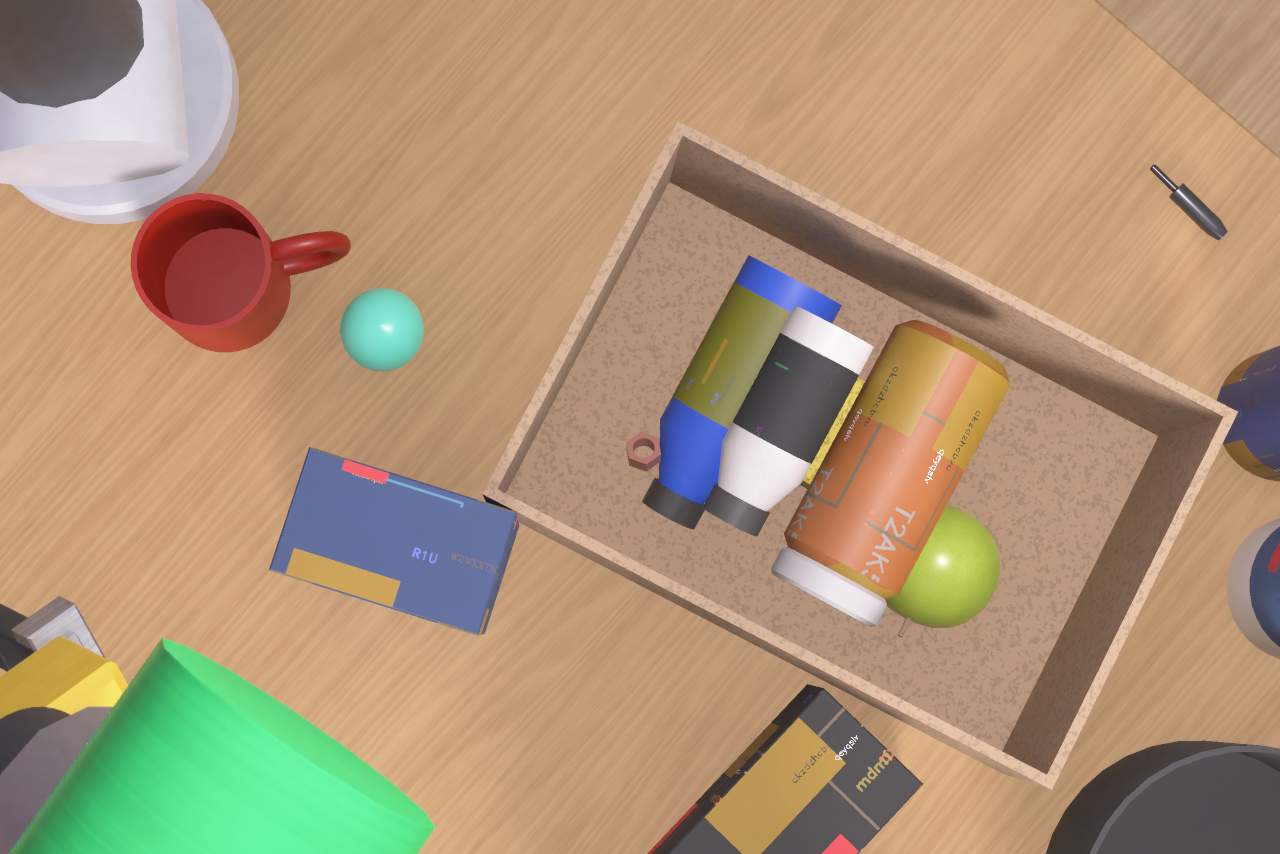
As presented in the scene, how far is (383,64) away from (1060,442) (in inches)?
16.03

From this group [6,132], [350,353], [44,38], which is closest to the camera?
[44,38]

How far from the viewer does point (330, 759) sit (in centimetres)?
75.3

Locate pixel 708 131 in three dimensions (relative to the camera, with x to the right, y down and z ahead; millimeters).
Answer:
(36, -156, 1224)

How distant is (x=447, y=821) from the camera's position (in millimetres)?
1188

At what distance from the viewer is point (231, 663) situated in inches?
46.87

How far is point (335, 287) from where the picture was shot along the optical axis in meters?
1.209

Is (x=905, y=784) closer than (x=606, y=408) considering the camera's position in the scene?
Yes

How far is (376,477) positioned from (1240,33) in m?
1.303

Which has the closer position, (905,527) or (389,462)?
(905,527)

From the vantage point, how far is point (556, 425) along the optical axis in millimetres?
1205

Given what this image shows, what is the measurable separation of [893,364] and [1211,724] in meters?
0.277

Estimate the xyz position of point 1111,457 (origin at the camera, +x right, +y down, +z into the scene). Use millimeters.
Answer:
(247, 16, 1216)

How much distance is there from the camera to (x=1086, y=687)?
109.4 cm

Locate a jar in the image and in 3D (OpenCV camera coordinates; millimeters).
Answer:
[891, 470], at (118, 20, 1090)

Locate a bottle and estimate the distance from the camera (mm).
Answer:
(723,385), 1132 mm

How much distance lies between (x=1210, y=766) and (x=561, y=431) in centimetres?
37.9

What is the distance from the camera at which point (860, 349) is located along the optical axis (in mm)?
1098

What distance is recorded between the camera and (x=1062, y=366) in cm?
117.2
